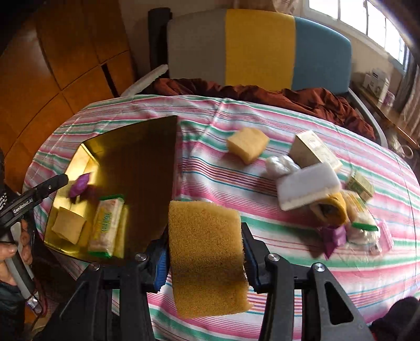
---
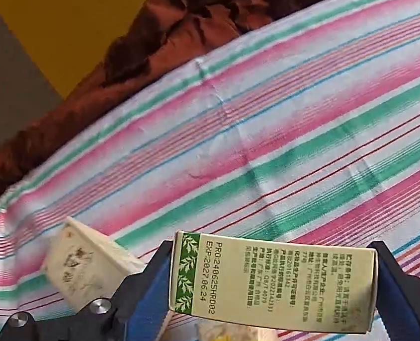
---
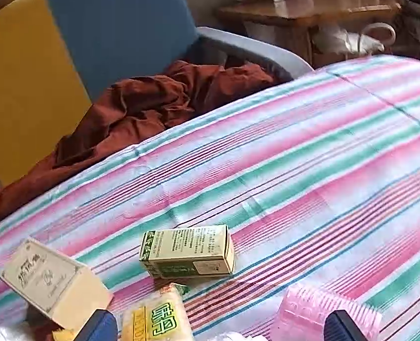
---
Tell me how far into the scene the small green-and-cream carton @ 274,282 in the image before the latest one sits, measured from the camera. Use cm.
9.5
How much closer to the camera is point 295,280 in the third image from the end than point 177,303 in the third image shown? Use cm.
13.0
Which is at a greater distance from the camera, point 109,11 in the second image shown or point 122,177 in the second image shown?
point 109,11 in the second image shown
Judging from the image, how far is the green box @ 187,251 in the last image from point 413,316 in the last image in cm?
17.8
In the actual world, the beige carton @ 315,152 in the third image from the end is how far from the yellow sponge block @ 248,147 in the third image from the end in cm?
12.1
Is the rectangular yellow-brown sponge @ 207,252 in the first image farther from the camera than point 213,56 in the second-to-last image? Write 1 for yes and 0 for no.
0
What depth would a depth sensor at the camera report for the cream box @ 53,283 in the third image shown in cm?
20.6
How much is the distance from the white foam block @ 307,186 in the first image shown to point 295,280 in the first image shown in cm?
17.3
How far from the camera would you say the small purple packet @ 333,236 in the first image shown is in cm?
16.5
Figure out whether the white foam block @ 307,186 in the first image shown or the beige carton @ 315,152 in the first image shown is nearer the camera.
white foam block
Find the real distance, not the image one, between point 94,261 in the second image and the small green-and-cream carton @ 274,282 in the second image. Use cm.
14.2
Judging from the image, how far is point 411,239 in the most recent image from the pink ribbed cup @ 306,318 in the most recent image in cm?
12.8
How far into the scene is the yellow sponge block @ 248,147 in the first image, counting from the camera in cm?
25.9
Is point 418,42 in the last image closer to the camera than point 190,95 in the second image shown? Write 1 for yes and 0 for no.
0
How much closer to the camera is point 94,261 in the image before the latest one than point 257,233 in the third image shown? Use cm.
6.6
